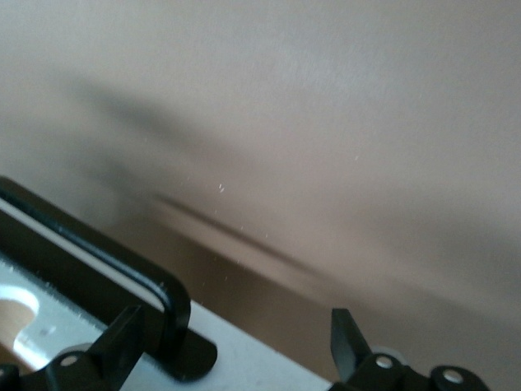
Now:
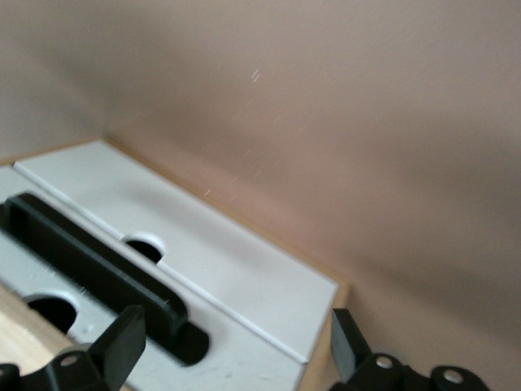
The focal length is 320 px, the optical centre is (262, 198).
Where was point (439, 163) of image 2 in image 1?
[400, 270]
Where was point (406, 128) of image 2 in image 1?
[364, 237]
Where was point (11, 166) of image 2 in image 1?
out of view
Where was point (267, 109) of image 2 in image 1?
[234, 218]
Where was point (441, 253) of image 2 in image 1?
[417, 363]
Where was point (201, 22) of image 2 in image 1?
[173, 141]
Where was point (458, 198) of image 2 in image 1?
[423, 305]
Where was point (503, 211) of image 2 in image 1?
[468, 318]
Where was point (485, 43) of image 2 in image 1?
[422, 165]
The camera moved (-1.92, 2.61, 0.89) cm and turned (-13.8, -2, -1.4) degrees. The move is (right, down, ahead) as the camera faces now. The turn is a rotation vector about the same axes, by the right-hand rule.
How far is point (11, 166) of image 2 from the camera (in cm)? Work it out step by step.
Match in image 1: out of view, so can't triangulate
Estimated depth ≈ 29.2 cm
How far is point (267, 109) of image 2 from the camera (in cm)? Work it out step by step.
Match in image 1: (234, 218)
Lens distortion: small
Corrected for the turn = (234, 218) rotated by (13.8, 2, 1.4) degrees = (245, 140)
Disparity in y = 140 - 109 = 31 px
Pixels from centre = 140 - 198 = -58 px
Depth = (focal length * move down - pixels from centre * move ahead) / disparity = (320 * 2.61 - (-58) * 0.89) / 31 = (835.2 - (-51.62)) / 31 = 886.82 / 31 = 28.6 cm
